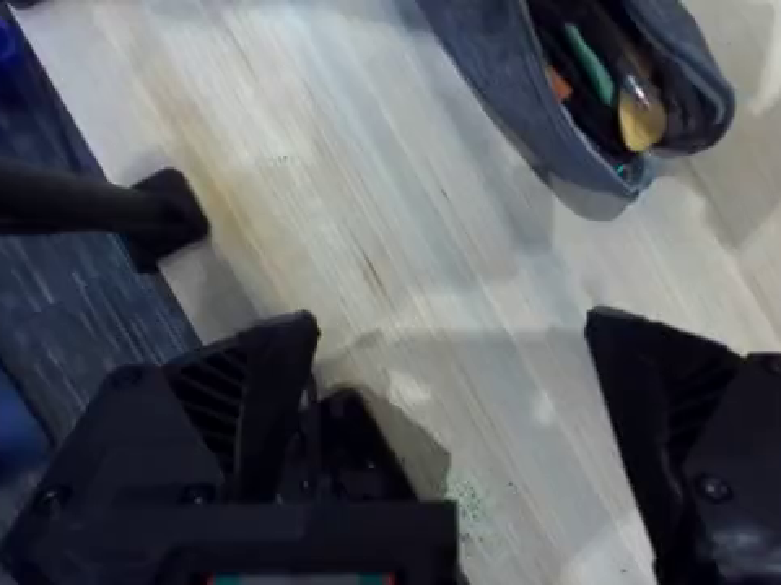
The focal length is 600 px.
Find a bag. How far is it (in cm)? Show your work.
Pixel: (511, 39)
Opposite edges: (482, 99), (733, 99)
Apparent size = 733 - 482 = 251 px
Physical size ~ 13.8 cm
Depth = focal length * physical size / apparent size = 600 * 13.8 / 251 = 33.0 cm
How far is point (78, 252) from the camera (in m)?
1.232
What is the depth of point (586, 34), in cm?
33.2
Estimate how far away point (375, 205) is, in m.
0.366
